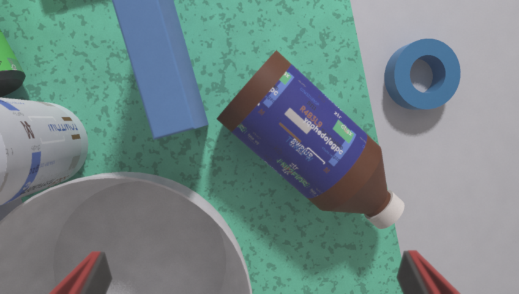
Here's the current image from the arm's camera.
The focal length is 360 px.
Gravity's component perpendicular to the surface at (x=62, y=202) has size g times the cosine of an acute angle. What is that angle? about 74°
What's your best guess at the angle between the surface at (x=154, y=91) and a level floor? about 0°
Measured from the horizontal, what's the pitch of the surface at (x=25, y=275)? about 76°
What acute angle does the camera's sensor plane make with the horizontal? about 7°
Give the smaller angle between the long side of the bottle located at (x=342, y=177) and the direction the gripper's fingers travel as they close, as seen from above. about 41°
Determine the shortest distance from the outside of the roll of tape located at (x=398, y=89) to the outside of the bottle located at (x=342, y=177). about 1.9 in
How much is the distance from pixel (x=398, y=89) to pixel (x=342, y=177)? about 4.1 in
